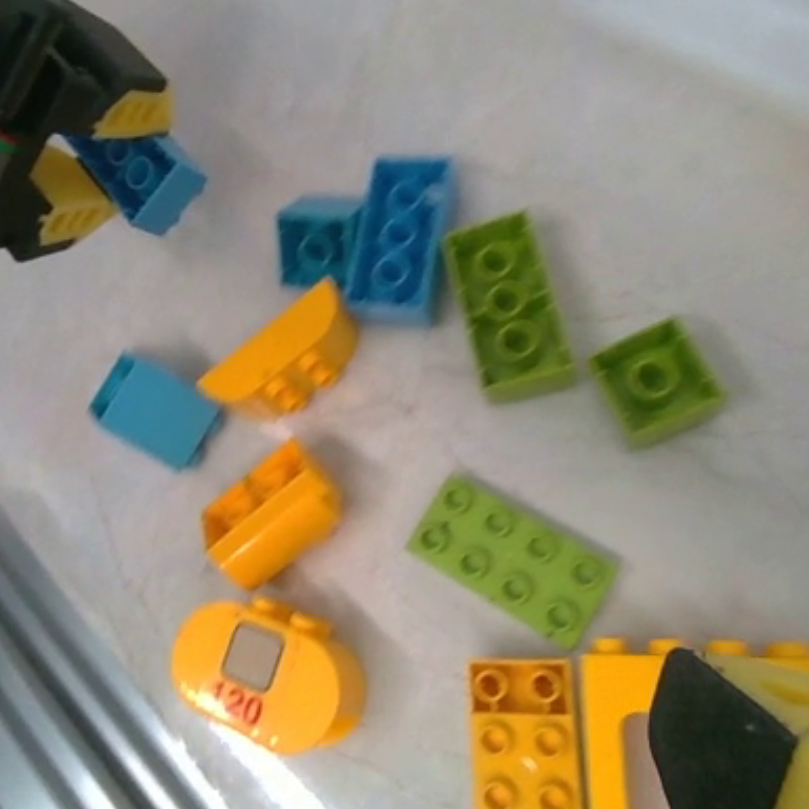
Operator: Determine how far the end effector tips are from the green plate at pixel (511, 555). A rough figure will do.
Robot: 20 centimetres
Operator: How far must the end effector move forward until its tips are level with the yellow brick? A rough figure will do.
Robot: 10 centimetres
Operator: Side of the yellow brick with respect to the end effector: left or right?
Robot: right
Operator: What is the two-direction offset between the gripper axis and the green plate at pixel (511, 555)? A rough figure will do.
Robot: right 7 centimetres, then down 10 centimetres
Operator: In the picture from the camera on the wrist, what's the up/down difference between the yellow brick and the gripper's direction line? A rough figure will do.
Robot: down 14 centimetres
